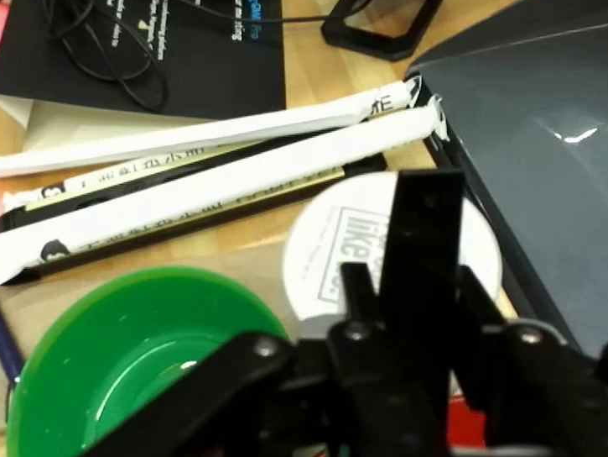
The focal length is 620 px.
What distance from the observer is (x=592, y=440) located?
88mm

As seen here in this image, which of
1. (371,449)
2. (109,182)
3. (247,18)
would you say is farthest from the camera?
(247,18)

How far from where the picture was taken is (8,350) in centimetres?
31.0

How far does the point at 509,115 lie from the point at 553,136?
26 millimetres

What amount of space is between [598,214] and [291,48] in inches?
8.54

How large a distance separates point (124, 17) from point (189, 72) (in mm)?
58

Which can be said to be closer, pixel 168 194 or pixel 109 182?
pixel 168 194

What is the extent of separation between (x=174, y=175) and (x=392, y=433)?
27.9cm

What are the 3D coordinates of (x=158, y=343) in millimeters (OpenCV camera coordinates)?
(-70, 55, 295)

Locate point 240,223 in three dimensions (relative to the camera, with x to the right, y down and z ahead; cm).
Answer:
(-3.6, -0.3, 34.4)

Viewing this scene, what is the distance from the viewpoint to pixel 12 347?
0.31 meters

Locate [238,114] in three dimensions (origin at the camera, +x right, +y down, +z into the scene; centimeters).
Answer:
(-3.9, -6.8, 37.0)

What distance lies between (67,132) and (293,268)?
0.22 metres

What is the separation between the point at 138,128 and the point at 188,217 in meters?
0.08

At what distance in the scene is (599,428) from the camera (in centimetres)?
9.1

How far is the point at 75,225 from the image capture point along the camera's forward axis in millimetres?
321

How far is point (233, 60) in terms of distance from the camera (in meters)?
0.39

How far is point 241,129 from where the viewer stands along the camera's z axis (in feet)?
1.11

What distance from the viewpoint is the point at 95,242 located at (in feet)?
1.05

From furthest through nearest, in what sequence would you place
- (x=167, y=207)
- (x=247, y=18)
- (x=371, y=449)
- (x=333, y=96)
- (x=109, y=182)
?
1. (x=247, y=18)
2. (x=333, y=96)
3. (x=109, y=182)
4. (x=167, y=207)
5. (x=371, y=449)

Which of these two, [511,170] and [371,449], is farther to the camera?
[511,170]

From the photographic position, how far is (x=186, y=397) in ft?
0.34

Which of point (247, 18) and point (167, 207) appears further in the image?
point (247, 18)
